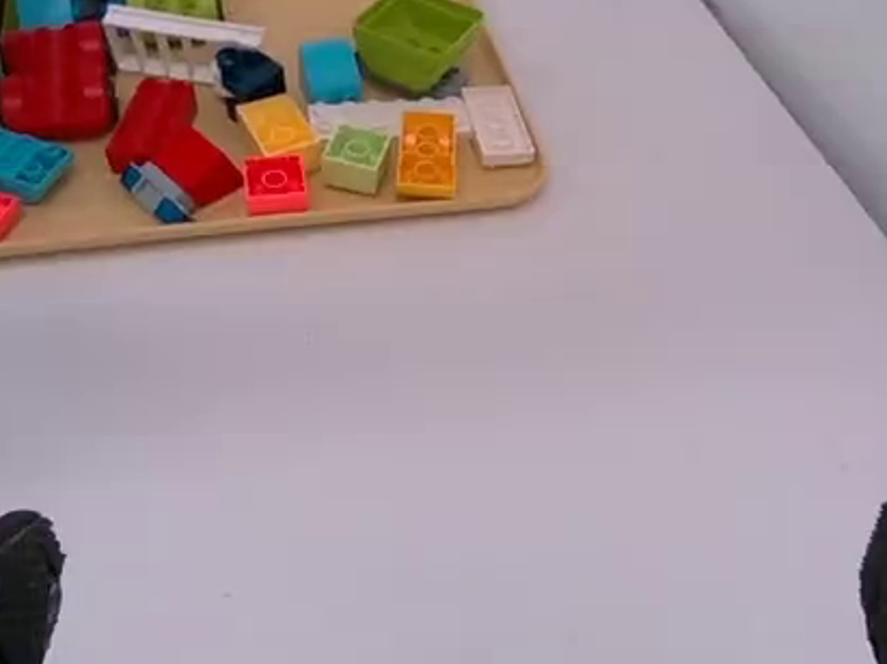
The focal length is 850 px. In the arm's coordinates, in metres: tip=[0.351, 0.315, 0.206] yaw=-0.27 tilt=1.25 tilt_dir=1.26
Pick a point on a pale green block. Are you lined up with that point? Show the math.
Pale green block: at (357, 154)
Spot straight below the gripper: below the image
Error right in the image ~ -0.039 m
Error up in the image ~ 0.331 m
Image right, in the arm's axes = (cos(yaw), sin(yaw)) = (cos(-0.27), sin(-0.27)) = (0.964, -0.267)
Image up, in the arm's axes = (-sin(yaw), cos(yaw)) = (0.267, 0.964)
Move = error right * image right + error up * image up = -0.039 * (0.964, -0.267) + 0.331 * (0.267, 0.964) = (0.051, 0.329) m
New position = tip + move = (0.351, 0.315) + (0.051, 0.329) = (0.402, 0.644) m
Distance to move = sqrt(0.051**2 + 0.329**2) = 0.333 m
Lined up (within 0.02 m)? 0.333 >= 0.02, so no
